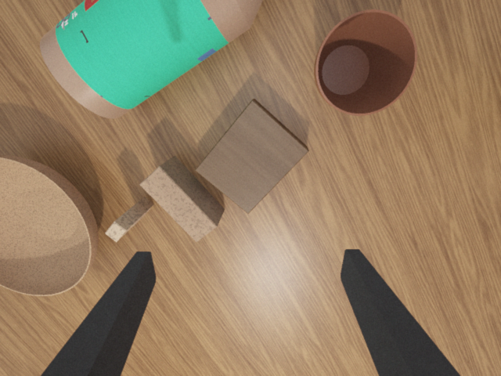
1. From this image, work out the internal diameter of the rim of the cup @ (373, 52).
5.8 centimetres
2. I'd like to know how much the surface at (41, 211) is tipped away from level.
0 degrees
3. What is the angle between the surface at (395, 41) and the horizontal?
83 degrees
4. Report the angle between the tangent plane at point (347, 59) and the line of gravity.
90 degrees
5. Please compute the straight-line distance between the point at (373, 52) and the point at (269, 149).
10.6 centimetres
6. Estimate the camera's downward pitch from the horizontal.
69 degrees
